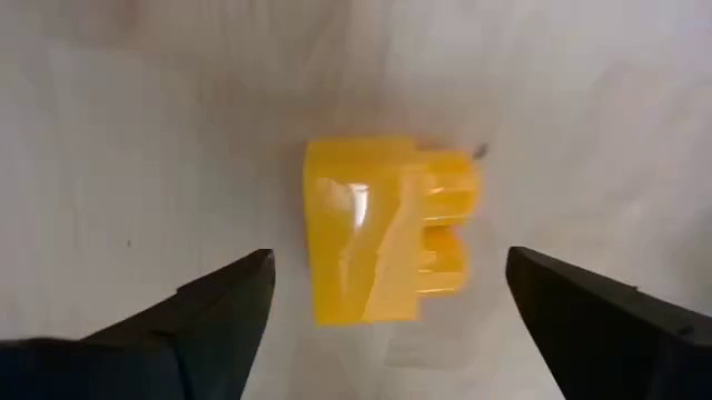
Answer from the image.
What's nearer the camera in this picture, point (176, 213) or point (348, 55)? -> point (348, 55)
What's nearer the camera in this picture, point (455, 95) or point (602, 332)? -> point (602, 332)
What distance is the yellow block @ (389, 227) from the camera at? Answer in mm. Number only. -> 108
Kindly provide the distance between the yellow block @ (389, 227) and point (314, 219). Answer in mm. Number only. -> 23
Can you tell me whether point (314, 219) or point (397, 72) is closer to the camera? -> point (314, 219)
